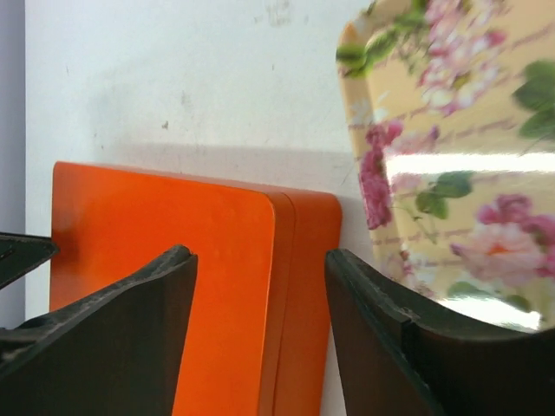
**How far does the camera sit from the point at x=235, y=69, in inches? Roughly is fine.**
Approx. 12 inches.

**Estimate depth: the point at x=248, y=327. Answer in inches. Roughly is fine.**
Approx. 8 inches.

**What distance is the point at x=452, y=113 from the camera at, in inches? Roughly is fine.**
Approx. 8 inches.

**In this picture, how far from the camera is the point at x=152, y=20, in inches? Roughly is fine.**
Approx. 15 inches.

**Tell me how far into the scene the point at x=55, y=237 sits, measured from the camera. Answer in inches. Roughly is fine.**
Approx. 15 inches.

